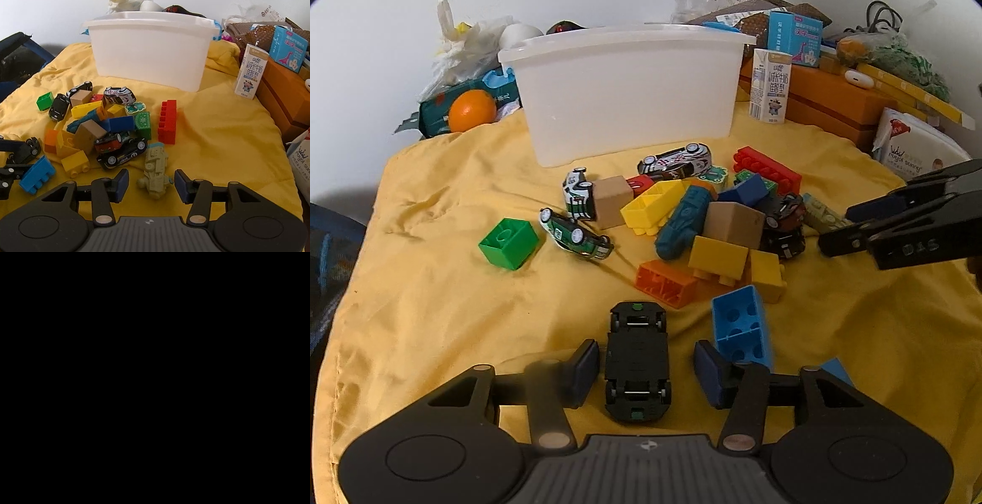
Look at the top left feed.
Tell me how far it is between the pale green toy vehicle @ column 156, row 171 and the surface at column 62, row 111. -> 7.3 inches
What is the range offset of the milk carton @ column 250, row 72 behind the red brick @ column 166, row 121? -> 3.0 inches
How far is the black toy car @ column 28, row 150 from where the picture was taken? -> 6.6 inches
